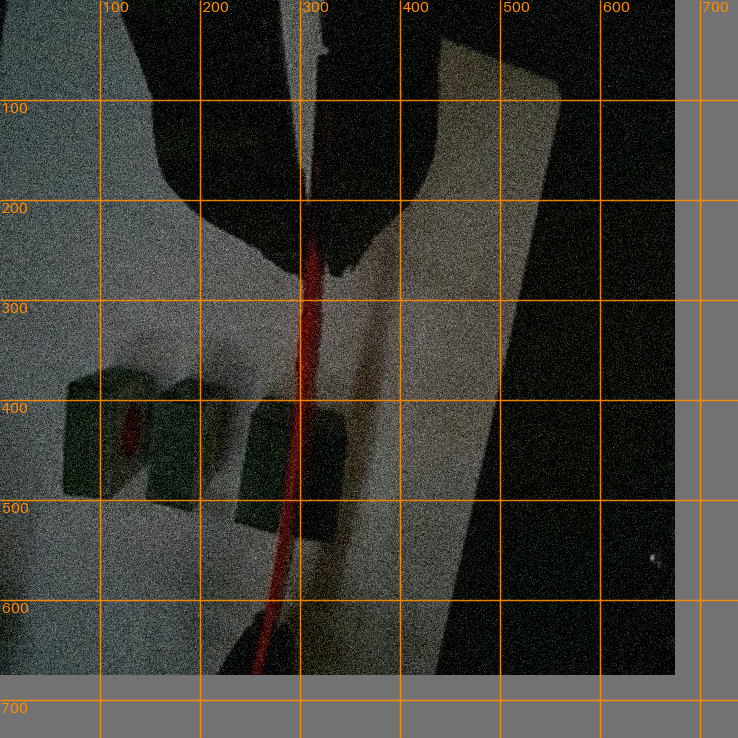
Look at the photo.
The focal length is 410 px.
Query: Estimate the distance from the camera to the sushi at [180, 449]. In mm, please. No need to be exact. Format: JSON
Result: {"value_mm": 172}
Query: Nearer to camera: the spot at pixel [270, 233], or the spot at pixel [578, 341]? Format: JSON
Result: {"value": "spot at pixel [270, 233]"}
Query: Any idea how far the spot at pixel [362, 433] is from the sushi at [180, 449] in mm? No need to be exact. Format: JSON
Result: {"value_mm": 89}
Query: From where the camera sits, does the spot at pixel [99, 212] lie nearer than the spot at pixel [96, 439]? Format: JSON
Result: {"value": false}
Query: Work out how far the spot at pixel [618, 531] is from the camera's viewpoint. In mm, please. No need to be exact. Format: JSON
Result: {"value_mm": 222}
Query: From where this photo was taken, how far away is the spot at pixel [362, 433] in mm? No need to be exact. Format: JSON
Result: {"value_mm": 214}
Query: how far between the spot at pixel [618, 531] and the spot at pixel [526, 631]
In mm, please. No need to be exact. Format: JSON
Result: {"value_mm": 65}
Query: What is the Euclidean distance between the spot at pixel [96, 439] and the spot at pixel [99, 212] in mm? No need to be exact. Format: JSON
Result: {"value_mm": 88}
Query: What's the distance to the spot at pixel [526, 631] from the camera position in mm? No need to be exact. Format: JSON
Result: {"value_mm": 224}
